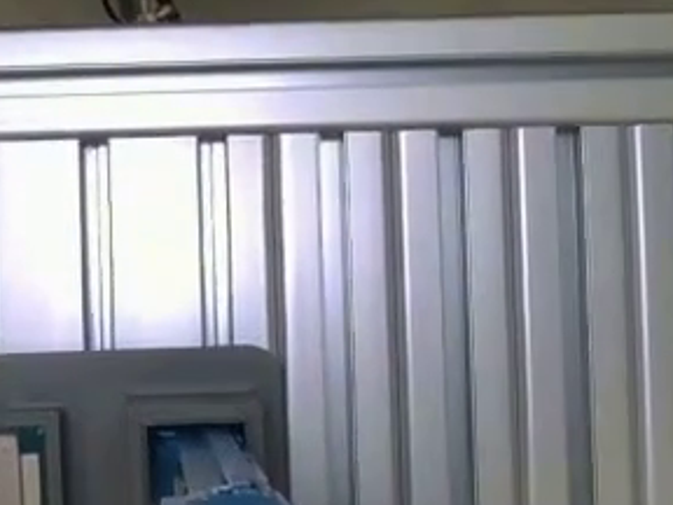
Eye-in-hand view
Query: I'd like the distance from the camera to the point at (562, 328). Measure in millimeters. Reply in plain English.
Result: The z-distance from the camera to the point at (562, 328) is 326mm.
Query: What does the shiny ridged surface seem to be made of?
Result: Metal, perhaps aluminium
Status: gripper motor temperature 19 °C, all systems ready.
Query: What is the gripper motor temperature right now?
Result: 19 °C
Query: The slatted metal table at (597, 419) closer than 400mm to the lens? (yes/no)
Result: yes
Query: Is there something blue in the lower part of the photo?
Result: Yes, something blue shows near the bottom.
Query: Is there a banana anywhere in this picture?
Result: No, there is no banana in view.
